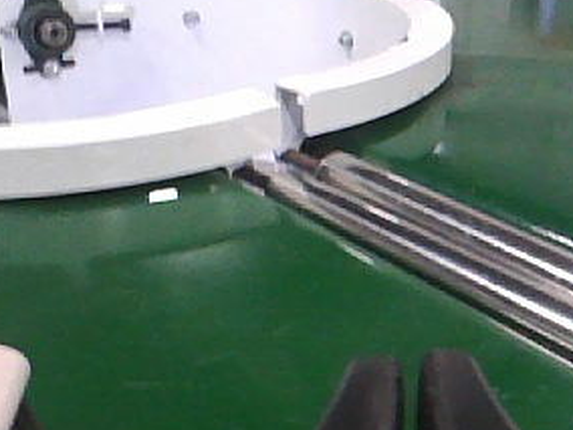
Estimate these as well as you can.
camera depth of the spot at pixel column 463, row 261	0.535 m
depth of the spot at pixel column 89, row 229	0.583 m
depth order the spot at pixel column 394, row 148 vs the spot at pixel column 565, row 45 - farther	The spot at pixel column 565, row 45
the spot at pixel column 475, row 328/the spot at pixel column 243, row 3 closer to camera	The spot at pixel column 475, row 328
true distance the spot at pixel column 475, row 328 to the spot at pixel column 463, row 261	0.073 m
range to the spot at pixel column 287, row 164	0.677 m
